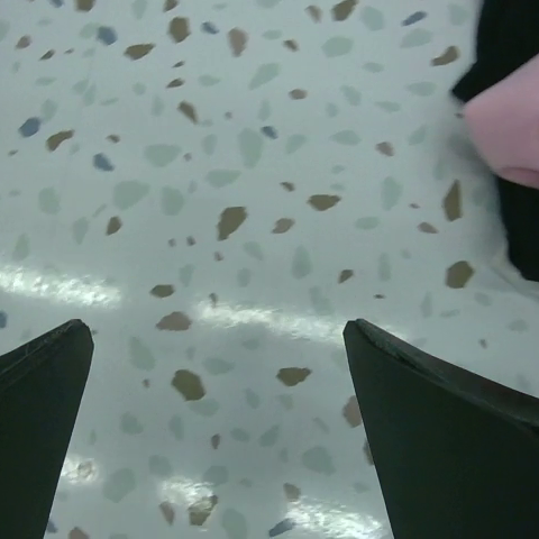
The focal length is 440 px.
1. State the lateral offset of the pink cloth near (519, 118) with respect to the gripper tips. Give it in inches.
Right: 5.7 in
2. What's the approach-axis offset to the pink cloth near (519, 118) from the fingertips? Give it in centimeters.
Roughly 11.1 cm
